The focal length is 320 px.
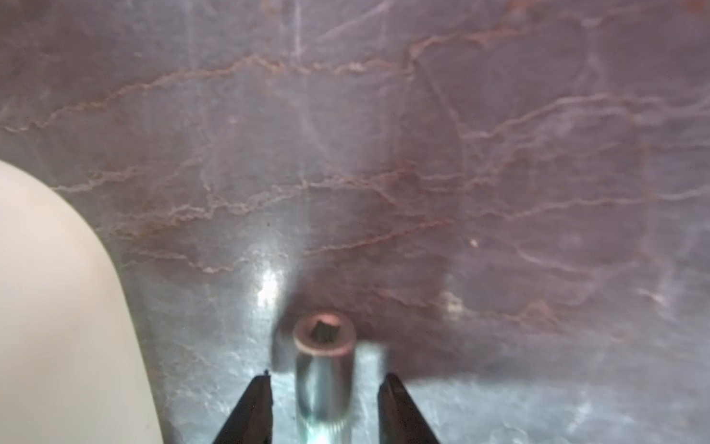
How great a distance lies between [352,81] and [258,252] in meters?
0.048

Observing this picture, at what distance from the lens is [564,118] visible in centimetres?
7.6

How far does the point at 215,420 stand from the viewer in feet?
0.367

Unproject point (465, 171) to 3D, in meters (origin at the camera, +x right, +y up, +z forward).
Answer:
(0.025, 0.011, 0.080)

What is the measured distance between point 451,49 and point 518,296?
0.199 ft

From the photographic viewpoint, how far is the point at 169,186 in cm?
8.2

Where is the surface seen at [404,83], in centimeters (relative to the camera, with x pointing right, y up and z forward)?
(1.1, 2.9, 7.3)

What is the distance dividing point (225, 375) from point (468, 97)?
10.4 centimetres

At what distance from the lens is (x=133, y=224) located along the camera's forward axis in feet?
0.282

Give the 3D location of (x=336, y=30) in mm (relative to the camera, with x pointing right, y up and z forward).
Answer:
(-4, 39, 69)

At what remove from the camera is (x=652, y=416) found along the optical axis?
10.4cm

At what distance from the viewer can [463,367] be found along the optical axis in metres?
0.100

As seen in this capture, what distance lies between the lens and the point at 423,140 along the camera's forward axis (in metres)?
0.077

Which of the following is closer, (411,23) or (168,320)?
(411,23)

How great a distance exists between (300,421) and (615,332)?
87mm

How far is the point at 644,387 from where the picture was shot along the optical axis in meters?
0.101

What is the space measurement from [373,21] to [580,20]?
4.1 centimetres

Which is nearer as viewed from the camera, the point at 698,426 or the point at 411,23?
the point at 411,23

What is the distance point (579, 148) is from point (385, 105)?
0.044 metres

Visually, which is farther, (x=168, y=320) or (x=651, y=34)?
(x=168, y=320)

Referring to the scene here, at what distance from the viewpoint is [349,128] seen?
3.01 inches
